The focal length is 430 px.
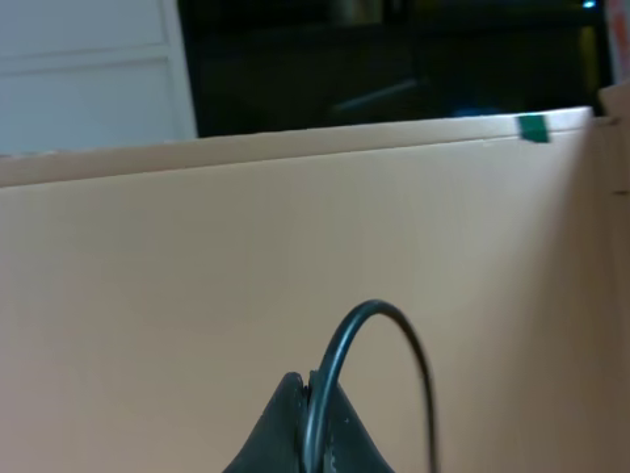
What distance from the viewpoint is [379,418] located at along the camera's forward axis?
1.793ft

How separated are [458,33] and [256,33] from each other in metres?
1.074

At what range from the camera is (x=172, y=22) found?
78.58 inches

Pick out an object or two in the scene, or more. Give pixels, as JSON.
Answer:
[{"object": "cord", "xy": [377, 306]}]

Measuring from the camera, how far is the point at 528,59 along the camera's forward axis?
2.331m

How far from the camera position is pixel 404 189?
0.558m

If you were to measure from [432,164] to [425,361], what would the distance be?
260 millimetres

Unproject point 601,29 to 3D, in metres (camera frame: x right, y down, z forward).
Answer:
(1.613, -1.163, 2.381)

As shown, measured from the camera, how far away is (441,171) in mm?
568

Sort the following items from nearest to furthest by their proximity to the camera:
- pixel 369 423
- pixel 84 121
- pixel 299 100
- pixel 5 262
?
pixel 5 262 → pixel 369 423 → pixel 84 121 → pixel 299 100

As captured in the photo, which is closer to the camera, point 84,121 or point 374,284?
point 374,284

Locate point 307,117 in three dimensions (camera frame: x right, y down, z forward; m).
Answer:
(-0.037, -0.605, 2.168)

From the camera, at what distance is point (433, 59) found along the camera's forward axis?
2.256 metres

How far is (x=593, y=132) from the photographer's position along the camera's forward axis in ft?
2.018

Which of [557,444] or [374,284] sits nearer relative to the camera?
[374,284]

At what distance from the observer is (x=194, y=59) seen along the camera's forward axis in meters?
2.065

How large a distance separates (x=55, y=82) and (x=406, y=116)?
1.687m

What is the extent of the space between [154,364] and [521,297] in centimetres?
48.7
